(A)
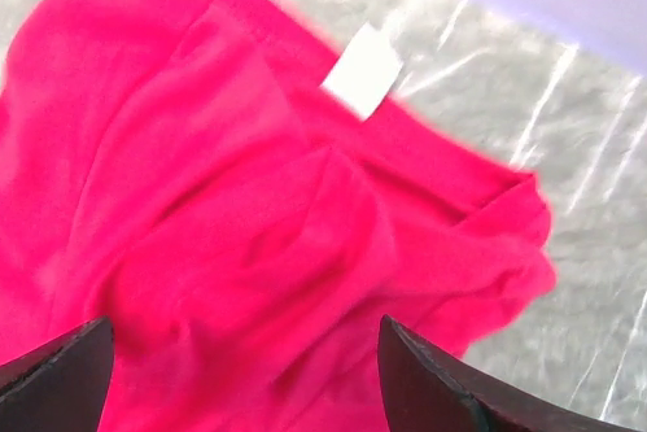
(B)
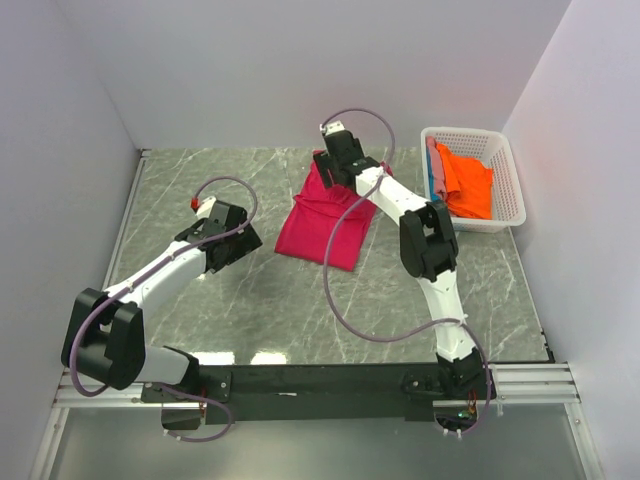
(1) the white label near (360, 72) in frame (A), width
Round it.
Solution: 0.03 m
